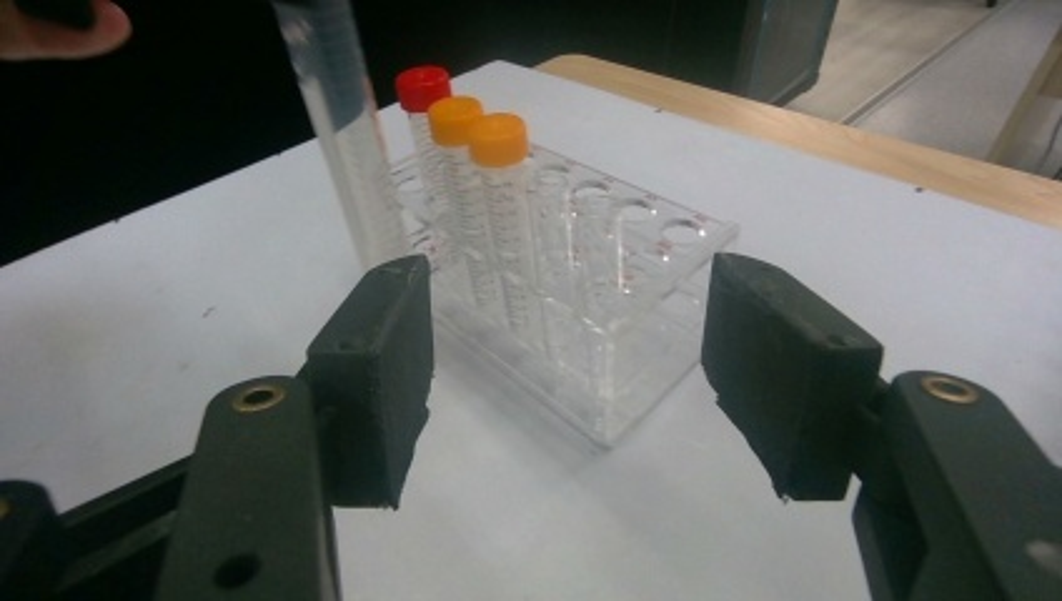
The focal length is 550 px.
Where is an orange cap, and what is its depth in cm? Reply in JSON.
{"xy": [499, 146], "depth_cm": 18.3}
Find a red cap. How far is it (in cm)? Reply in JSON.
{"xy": [422, 81], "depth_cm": 20.9}
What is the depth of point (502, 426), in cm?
24.1
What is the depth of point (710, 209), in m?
0.35
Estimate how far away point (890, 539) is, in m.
0.07
